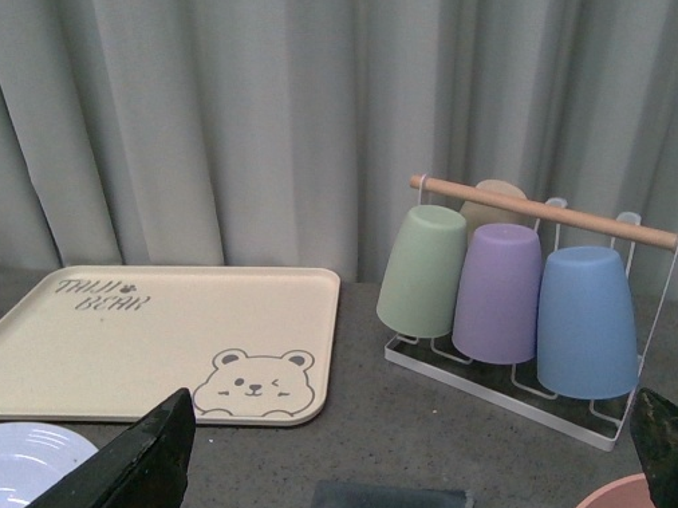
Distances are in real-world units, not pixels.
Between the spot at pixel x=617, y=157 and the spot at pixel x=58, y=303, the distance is 27.1 in.
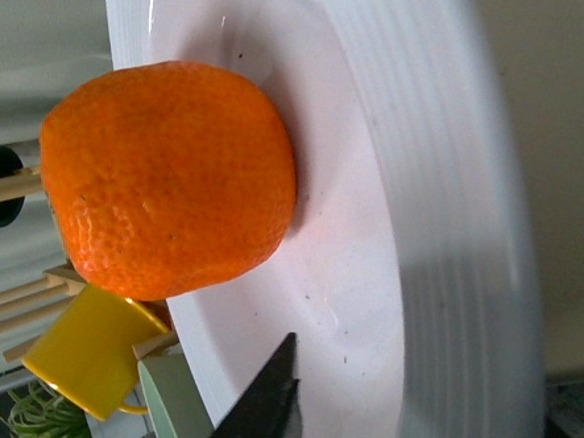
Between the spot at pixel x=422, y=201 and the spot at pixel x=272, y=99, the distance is 4.0 in.
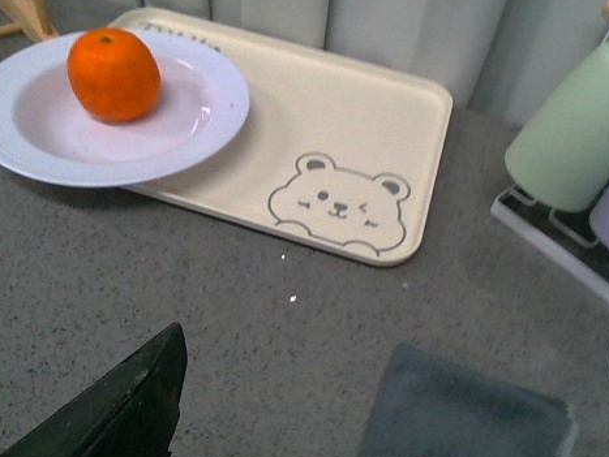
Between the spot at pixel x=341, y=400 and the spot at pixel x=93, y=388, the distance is 10.2 in.
